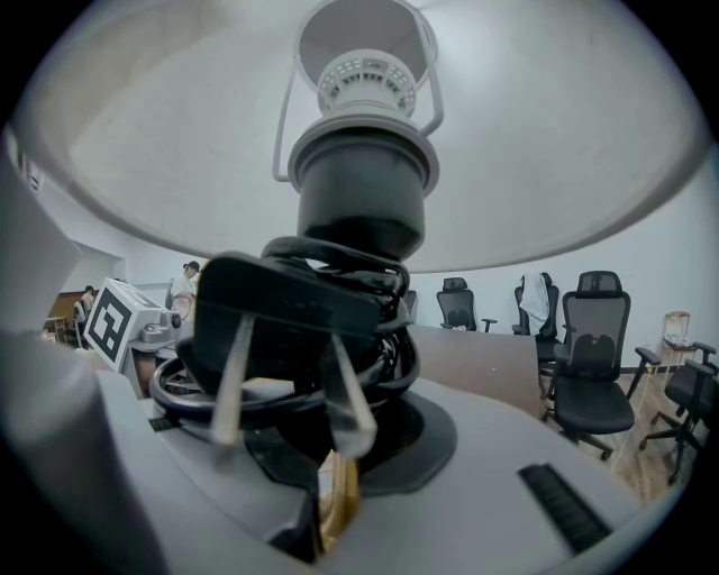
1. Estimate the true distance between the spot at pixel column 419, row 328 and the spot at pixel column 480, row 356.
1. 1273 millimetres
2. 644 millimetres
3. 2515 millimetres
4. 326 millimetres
2
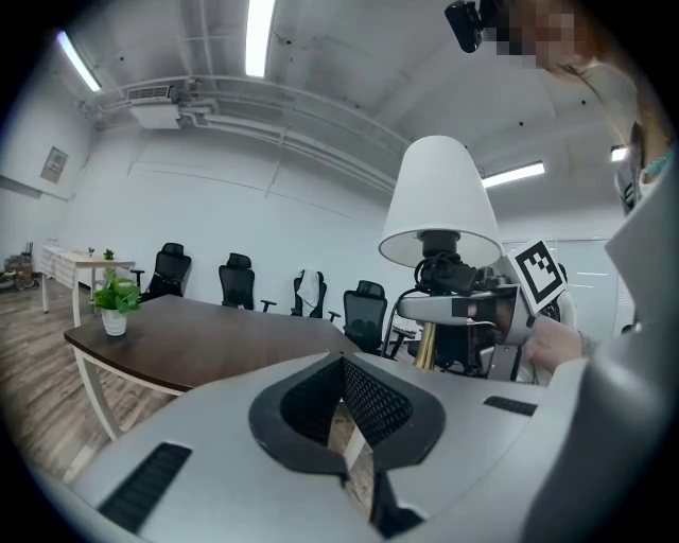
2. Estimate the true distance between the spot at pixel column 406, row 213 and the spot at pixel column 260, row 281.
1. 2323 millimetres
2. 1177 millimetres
1
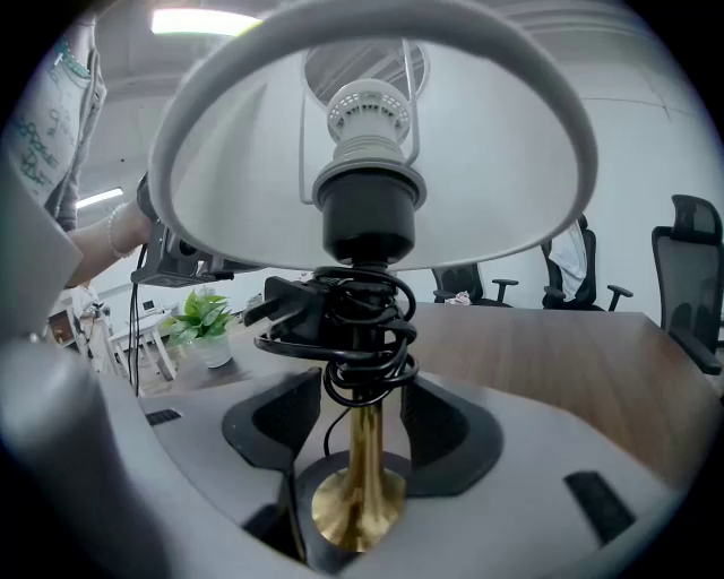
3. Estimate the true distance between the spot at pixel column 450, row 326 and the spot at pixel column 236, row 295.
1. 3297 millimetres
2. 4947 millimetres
2
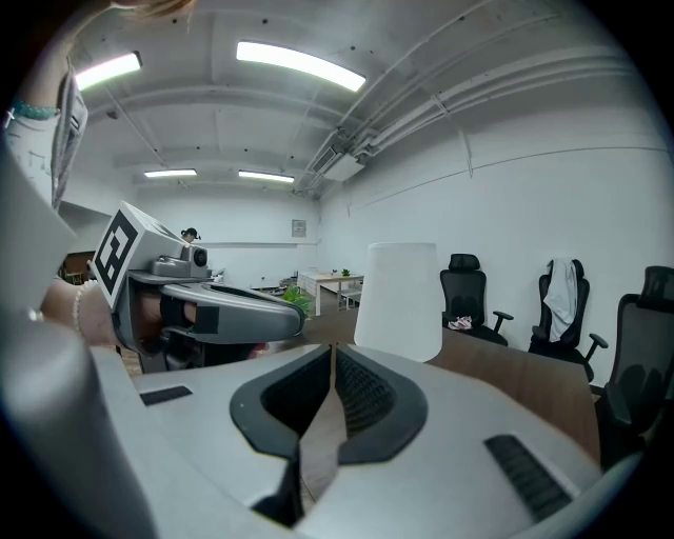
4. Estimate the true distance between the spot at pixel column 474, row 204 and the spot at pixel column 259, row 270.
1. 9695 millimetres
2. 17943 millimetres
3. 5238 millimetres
3
